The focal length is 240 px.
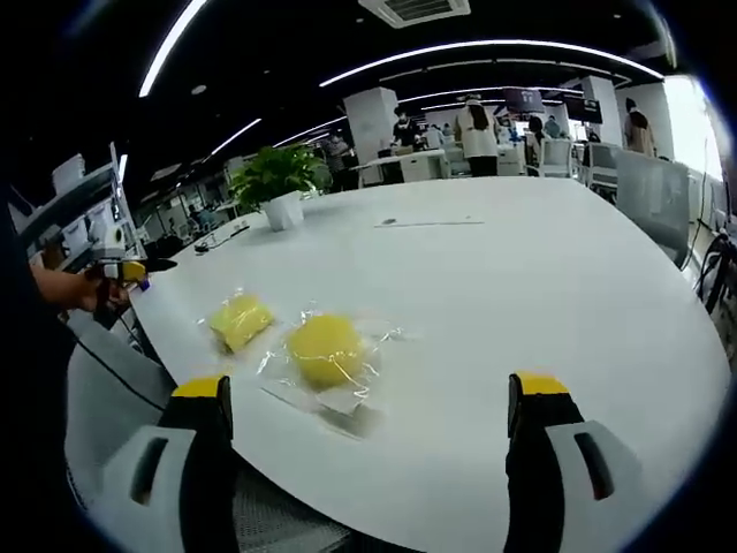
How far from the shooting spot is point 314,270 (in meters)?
0.489

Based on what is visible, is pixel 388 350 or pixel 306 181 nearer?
pixel 388 350

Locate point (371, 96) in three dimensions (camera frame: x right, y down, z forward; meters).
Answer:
(0.026, -4.216, 4.726)

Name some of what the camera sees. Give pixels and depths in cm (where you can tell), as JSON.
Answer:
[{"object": "potted plant", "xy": [276, 177]}, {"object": "squarish block", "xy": [242, 319], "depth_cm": 31.5}, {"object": "rounder block", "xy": [325, 349], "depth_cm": 22.6}]

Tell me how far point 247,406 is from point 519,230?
1.809ft

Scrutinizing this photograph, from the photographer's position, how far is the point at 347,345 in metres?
0.227

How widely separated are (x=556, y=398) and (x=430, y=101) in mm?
7158

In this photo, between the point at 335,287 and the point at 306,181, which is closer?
the point at 335,287

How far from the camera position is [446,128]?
5490 mm

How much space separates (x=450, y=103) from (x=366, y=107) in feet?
7.724

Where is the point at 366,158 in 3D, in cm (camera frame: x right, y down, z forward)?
(-8.7, -279.5, 553.7)

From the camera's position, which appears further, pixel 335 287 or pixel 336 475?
pixel 335 287

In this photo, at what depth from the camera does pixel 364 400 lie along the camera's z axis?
0.685ft

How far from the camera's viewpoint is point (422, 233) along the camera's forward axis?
1.732ft

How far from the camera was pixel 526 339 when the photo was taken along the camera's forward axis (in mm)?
215

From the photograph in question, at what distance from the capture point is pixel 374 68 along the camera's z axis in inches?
143.10

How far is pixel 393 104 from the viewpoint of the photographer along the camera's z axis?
5021mm

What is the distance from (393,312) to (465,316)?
0.310 feet
